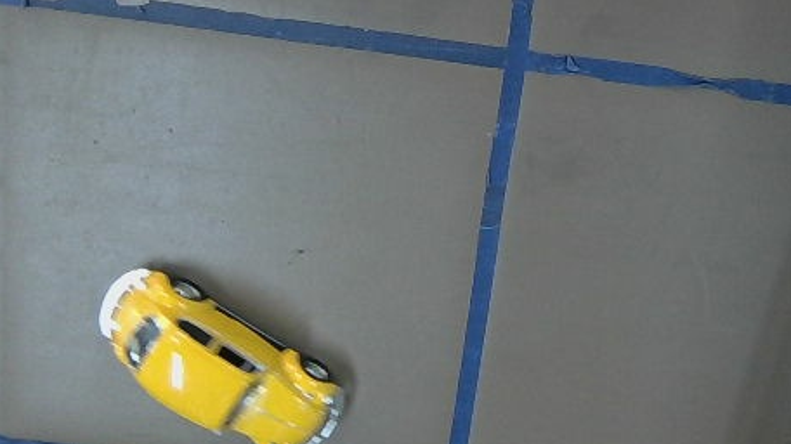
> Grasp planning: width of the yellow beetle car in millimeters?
approx. 55mm
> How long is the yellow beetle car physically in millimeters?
approx. 135mm
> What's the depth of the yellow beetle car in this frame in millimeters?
approx. 395mm
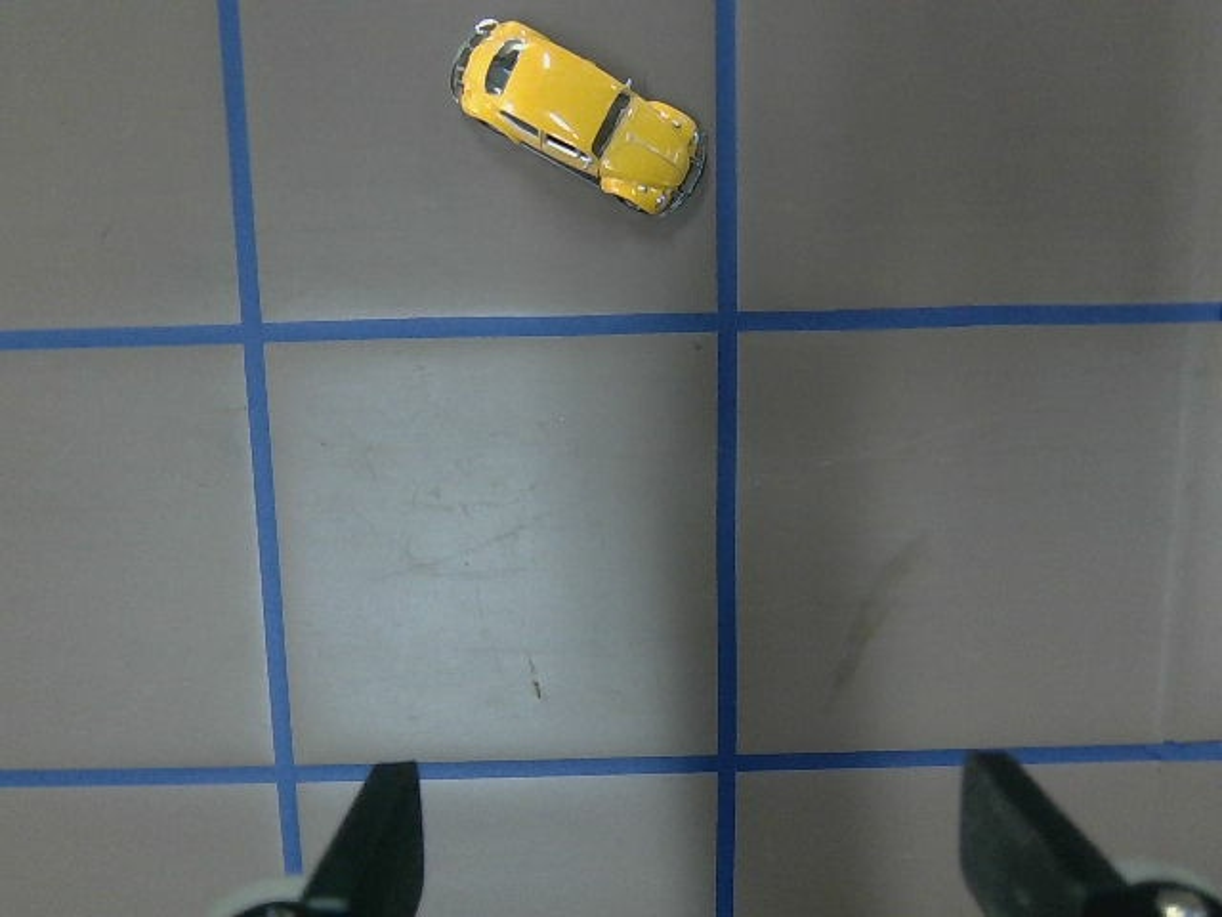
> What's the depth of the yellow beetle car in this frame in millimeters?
approx. 413mm
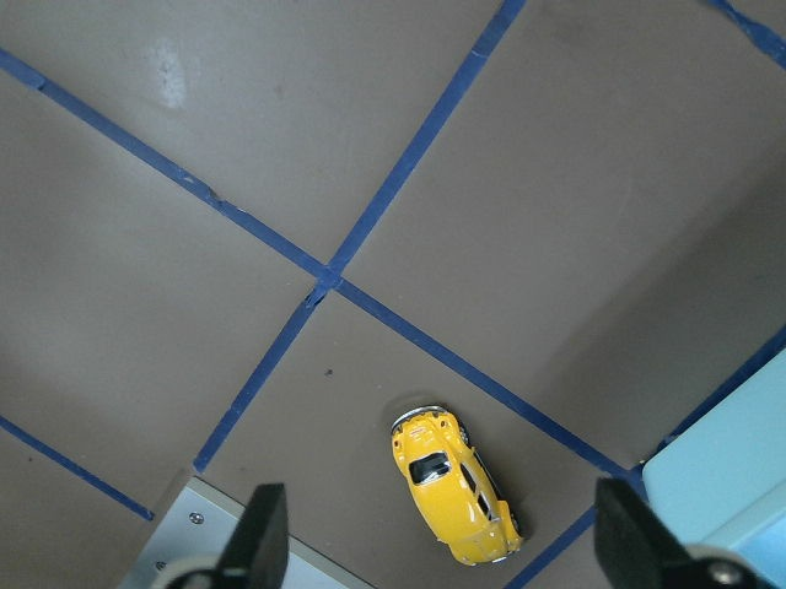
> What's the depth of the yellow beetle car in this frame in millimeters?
approx. 344mm
